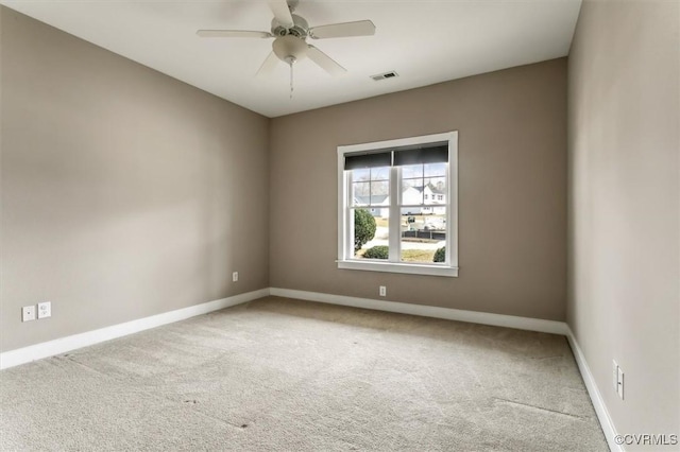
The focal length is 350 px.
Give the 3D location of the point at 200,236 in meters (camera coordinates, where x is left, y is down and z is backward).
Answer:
(1.74, 0.13, -4.33)

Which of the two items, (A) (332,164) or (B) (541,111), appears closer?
(B) (541,111)

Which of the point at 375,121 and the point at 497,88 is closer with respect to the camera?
the point at 497,88

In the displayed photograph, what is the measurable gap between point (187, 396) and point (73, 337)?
1620 mm

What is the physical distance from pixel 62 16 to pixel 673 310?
4.21 m

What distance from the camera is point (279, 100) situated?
468 centimetres

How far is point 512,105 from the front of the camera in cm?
370

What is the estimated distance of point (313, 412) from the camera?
6.81 ft

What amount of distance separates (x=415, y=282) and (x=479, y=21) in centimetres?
278

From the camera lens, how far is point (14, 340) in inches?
108

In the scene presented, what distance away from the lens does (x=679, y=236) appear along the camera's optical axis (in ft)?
3.46

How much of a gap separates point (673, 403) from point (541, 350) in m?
2.14

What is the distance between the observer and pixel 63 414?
2.03m

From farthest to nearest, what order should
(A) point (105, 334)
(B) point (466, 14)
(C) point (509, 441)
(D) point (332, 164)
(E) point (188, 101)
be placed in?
(D) point (332, 164) > (E) point (188, 101) > (A) point (105, 334) > (B) point (466, 14) > (C) point (509, 441)

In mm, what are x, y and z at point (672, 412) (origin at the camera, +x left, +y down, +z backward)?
(-1046, 588, -1094)

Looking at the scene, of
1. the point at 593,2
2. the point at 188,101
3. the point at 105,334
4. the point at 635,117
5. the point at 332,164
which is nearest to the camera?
the point at 635,117

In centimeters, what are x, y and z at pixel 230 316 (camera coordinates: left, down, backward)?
(132, 109, -417)

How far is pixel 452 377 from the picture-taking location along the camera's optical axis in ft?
8.36

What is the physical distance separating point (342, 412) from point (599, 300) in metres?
1.67

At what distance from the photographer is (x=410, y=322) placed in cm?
395

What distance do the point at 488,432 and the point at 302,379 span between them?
4.11 feet

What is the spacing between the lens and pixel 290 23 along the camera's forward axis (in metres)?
2.47

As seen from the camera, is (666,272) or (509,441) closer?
(666,272)
